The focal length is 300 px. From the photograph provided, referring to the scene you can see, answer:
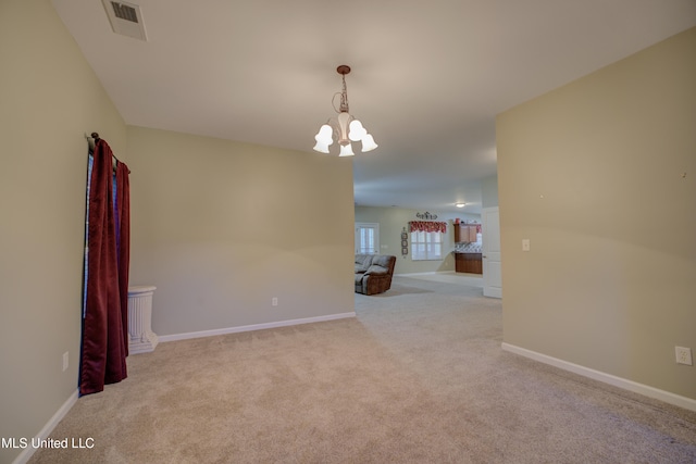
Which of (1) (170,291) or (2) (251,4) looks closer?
(2) (251,4)

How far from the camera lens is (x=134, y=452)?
1.64m

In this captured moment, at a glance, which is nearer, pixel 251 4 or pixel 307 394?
pixel 251 4

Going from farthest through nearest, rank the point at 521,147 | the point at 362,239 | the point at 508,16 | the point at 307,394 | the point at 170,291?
the point at 362,239 > the point at 170,291 > the point at 521,147 > the point at 307,394 > the point at 508,16

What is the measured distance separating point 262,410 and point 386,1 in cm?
277

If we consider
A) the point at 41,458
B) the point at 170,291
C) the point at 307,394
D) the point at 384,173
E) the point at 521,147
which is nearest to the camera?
the point at 41,458

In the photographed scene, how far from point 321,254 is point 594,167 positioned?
3397 millimetres

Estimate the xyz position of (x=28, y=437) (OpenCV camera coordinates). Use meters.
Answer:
(-1.71, 1.10, 1.60)

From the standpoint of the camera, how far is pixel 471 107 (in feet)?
10.4

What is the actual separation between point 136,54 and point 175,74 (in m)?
0.30

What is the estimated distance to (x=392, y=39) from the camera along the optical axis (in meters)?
2.13

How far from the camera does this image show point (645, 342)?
7.28 ft

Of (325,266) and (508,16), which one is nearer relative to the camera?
(508,16)

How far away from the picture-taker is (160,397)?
227cm

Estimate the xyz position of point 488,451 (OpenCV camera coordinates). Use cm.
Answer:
(77, 119, 162)

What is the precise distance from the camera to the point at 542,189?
2914 mm

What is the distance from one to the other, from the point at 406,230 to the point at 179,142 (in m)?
8.92

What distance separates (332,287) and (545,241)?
2919mm

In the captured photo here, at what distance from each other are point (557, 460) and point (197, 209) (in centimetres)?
409

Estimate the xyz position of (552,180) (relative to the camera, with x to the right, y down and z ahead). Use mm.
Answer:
(1941, -484, 2826)

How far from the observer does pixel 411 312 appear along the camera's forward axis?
4.97 m

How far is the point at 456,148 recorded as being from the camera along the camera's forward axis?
179 inches

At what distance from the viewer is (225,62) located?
2377 mm
